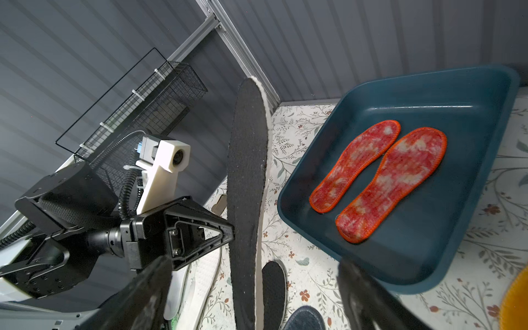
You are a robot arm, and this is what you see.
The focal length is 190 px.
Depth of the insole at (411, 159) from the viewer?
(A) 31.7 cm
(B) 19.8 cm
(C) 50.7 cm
A
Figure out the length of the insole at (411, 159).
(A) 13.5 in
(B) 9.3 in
B
